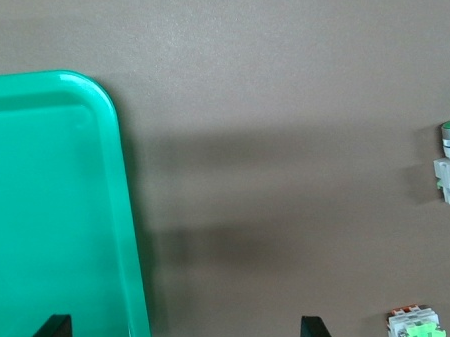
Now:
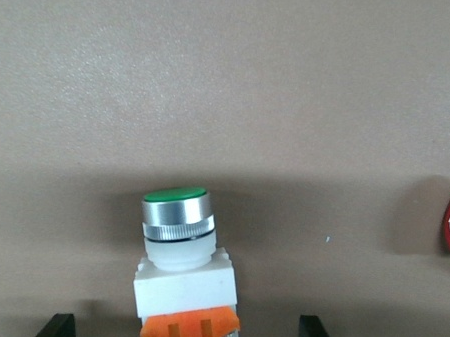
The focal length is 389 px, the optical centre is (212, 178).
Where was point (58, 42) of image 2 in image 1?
[385, 53]
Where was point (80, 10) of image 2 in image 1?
[395, 33]
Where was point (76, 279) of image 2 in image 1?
[400, 177]
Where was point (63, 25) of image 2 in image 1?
[387, 43]
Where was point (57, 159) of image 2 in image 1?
[388, 115]
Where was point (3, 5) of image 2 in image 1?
[356, 39]
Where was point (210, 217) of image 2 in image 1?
out of view
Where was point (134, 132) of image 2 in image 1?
[427, 94]
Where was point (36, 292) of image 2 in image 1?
[380, 187]
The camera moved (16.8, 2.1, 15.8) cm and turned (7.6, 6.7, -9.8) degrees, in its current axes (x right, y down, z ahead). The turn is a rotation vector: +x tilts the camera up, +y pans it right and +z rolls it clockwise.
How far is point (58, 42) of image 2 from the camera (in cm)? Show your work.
Match in image 1: (385, 53)
Lens distortion: small
With the camera's turn undone = (385, 53) rotated by (-7.6, -6.7, 9.8) degrees = (342, 137)
Shift in x = 342 - 58 = 284 px
Pixels from centre = 342 - 212 = 130 px
Depth = (focal length · move right - pixels from centre · move ahead) / shift = (389 · 16.8 - 130 · 15.8) / 284 = (6535.2 - 2054) / 284 = 4481.2 / 284 = 15.8 cm
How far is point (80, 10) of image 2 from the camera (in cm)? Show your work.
Match in image 1: (395, 33)
Lens distortion: small
With the camera's turn undone = (395, 33) rotated by (-7.6, -6.7, 9.8) degrees = (353, 121)
Shift in x = 353 - 80 = 273 px
Pixels from centre = 353 - 212 = 141 px
Depth = (focal length · move right - pixels from centre · move ahead) / shift = (389 · 16.8 - 141 · 15.8) / 273 = (6535.2 - 2227.8) / 273 = 4307.4 / 273 = 15.8 cm
